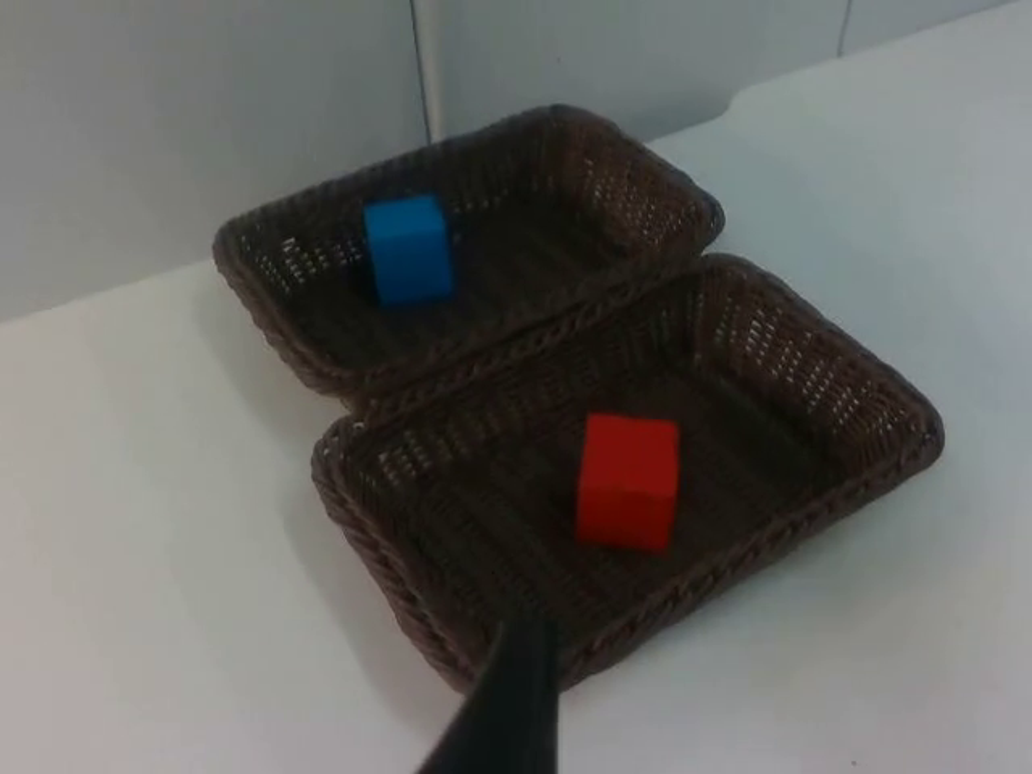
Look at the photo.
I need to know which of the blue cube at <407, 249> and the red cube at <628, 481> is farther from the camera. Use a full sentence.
Depth comparison of the blue cube at <407, 249> and the red cube at <628, 481>: the farther is the blue cube.

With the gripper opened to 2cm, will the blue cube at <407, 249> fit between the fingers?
No.

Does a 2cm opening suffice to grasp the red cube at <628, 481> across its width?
No.

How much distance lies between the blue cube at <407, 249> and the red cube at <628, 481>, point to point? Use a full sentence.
In the real scene, the blue cube at <407, 249> and the red cube at <628, 481> are separated by 23.3cm, point to point.

